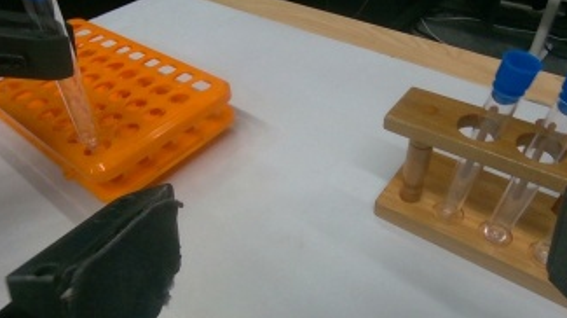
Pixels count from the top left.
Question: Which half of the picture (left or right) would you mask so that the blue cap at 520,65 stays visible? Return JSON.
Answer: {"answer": "left"}

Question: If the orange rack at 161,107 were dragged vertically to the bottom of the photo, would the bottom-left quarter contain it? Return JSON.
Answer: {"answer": "yes"}

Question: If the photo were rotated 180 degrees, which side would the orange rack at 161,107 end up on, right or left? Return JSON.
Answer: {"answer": "right"}

